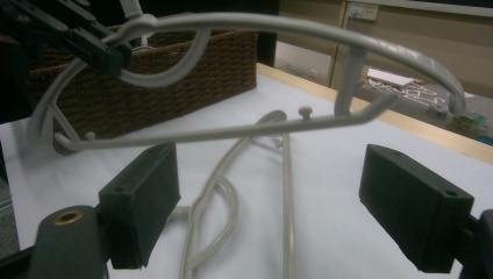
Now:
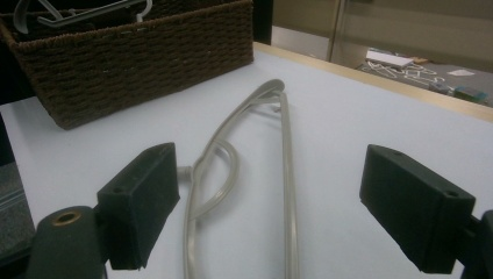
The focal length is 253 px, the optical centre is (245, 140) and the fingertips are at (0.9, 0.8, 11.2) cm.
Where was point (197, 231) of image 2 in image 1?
out of view
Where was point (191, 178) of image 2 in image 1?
[188, 220]
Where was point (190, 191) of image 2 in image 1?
[187, 235]
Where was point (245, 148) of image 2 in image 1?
[245, 185]
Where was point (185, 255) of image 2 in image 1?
out of view
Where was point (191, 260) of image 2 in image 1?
out of view
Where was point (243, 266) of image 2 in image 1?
out of view
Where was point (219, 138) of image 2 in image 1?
[219, 174]
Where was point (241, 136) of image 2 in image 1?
[241, 172]
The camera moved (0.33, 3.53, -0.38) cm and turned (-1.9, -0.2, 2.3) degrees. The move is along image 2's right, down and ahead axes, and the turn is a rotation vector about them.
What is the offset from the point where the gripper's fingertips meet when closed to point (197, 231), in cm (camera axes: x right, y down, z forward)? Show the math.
Same point in image 1: out of view, so can't triangulate
Estimated depth ≈ 22.8 cm
Right of the camera = (x - centre x) · depth / focal length = (197 - 245) · 22.8 / 253 = -4.3 cm
Down from the camera = (y - centre y) · depth / focal length = (231 - 140) · 22.8 / 253 = 8.2 cm
Offset = (right, down, depth) - fingertips = (-4.3, 8.2, 22.8) - (0.9, 0.8, 11.2) = (-5.2, 7.4, 11.6) cm
Would closing now pinch that exact spot? no
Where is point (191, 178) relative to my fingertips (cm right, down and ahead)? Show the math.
Same point in image 1: (188, 220)
Lens distortion: small
With the camera's turn undone = (188, 220) rotated by (1.9, 0.2, -2.3) degrees = (193, 213)
Disparity in y = 213 - 178 = 35 px
Pixels from centre = 213 - 140 = 73 px
Depth = (focal length · move down - pixels from centre · move ahead) / disparity = (253 · 3.53 - 73 · (-0.38)) / 35 = (893.09 - (-27.74)) / 35 = 920.83 / 35 = 26.3 cm
Right of the camera = (x - centre x) · depth / focal length = (191 - 245) · 26.3 / 253 = -5.6 cm
Down from the camera = (y - centre y) · depth / focal length = (178 - 140) · 26.3 / 253 = 4.0 cm
Offset = (right, down, depth) - fingertips = (-5.6, 4.0, 26.3) - (0.9, 0.8, 11.2) = (-6.5, 3.2, 15.1) cm
Would closing now pinch that exact spot? no
